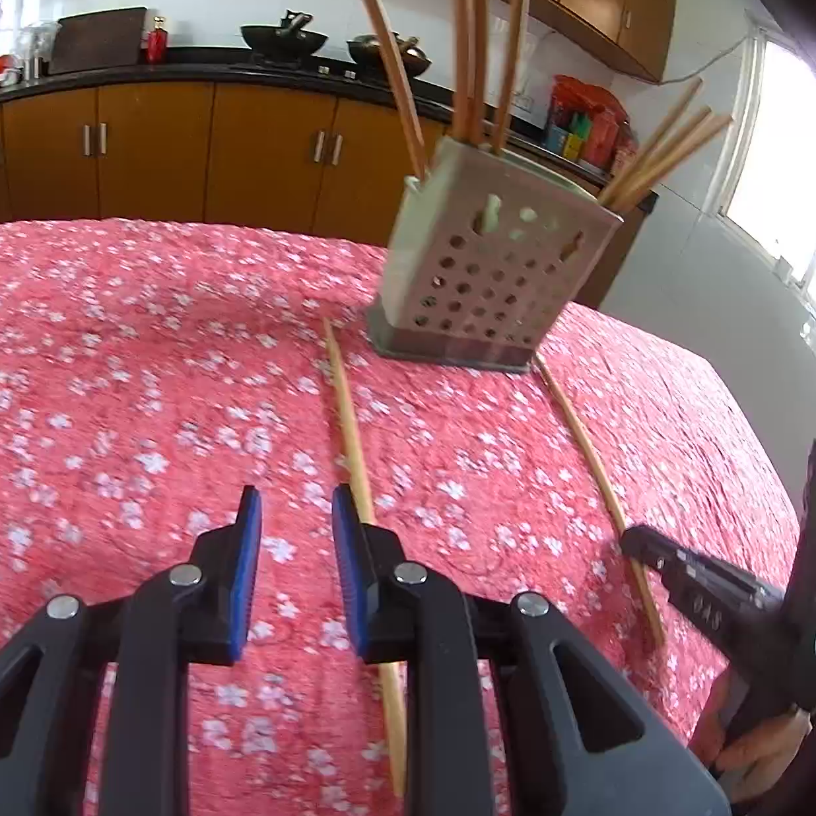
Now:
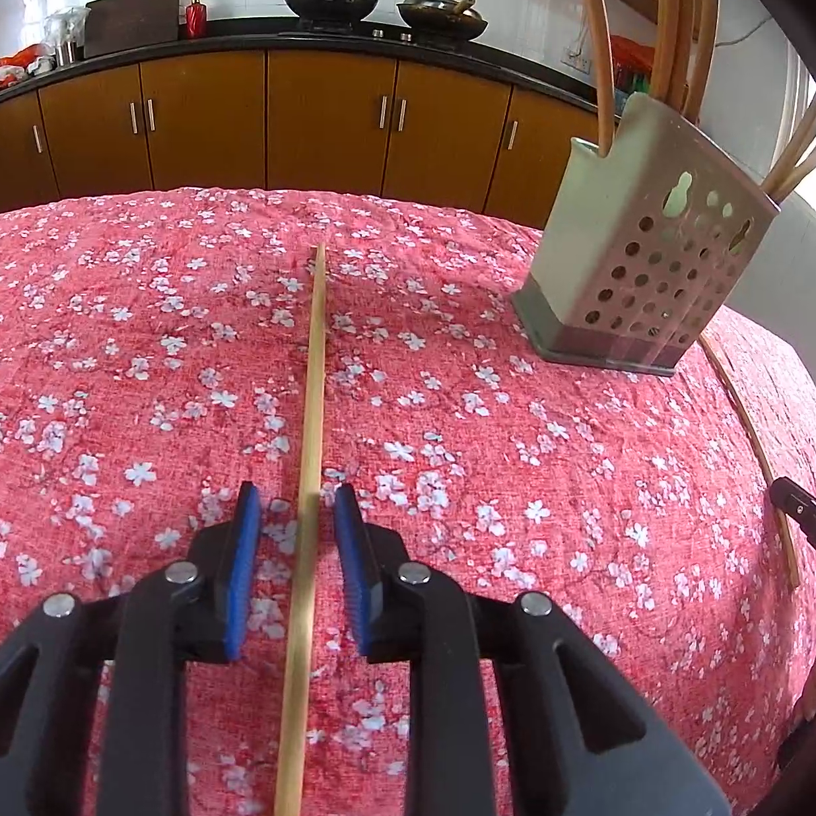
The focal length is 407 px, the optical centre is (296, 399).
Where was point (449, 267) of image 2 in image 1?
[315, 287]
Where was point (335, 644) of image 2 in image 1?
[176, 533]
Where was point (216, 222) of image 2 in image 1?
[135, 249]
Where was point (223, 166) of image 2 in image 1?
[165, 192]
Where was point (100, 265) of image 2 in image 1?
[44, 279]
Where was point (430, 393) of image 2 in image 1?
[271, 376]
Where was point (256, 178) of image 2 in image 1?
[194, 207]
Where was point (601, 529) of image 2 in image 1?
[411, 480]
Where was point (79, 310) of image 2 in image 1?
[26, 313]
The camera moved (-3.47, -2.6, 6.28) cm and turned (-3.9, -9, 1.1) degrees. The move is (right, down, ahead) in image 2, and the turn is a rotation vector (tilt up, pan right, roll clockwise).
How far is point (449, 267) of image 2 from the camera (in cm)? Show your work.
Same point in image 1: (315, 287)
Lens distortion: too large to triangulate
Depth by eye ≈ 22.6 cm
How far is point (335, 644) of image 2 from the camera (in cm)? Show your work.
Same point in image 1: (176, 533)
Lens distortion: too large to triangulate
Depth by eye ≈ 10.2 cm
